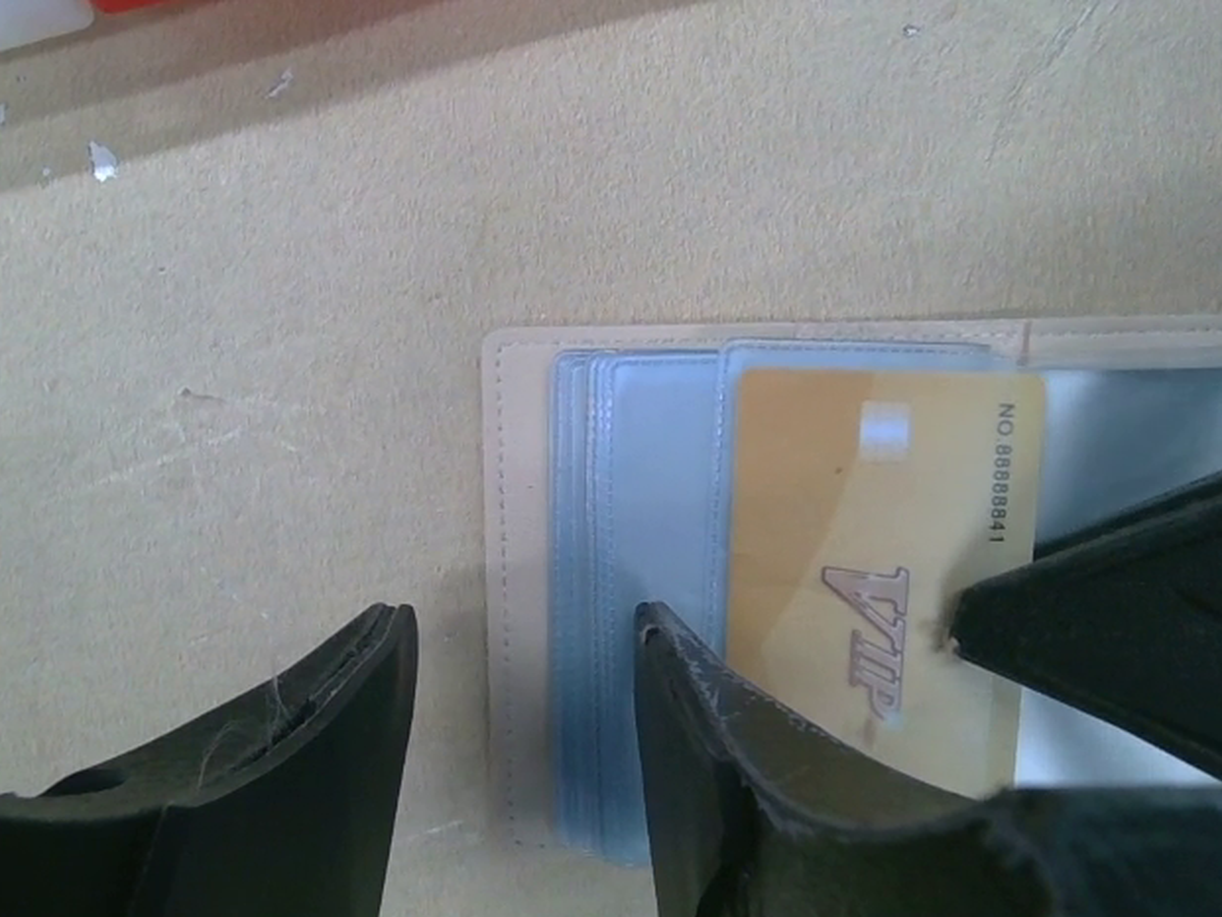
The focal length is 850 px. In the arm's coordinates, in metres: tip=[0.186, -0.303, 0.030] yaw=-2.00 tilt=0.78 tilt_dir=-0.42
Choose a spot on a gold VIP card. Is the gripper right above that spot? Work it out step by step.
Gold VIP card: pixel (886, 457)
Going straight down, the gripper lands at: (525, 605)
Error right in the picture: about 0.064 m
Error up in the picture: about 0.029 m
Picture right, in the arm's axes = (cos(yaw), sin(yaw)) = (cos(-2.00), sin(-2.00)) = (-0.416, -0.909)
Picture up, in the arm's axes = (-sin(yaw), cos(yaw)) = (0.909, -0.416)
Move = error right * picture right + error up * picture up = 0.064 * (-0.416, -0.909) + 0.029 * (0.909, -0.416) = (0.000, -0.070) m
Target = tip + move = (0.186, -0.303) + (0.000, -0.070) = (0.186, -0.373) m
Distance to move = sqrt(0.000^2 + (-0.070)^2) = 0.070 m
Lined up (within 0.02 m)? 0.070 >= 0.02, so no
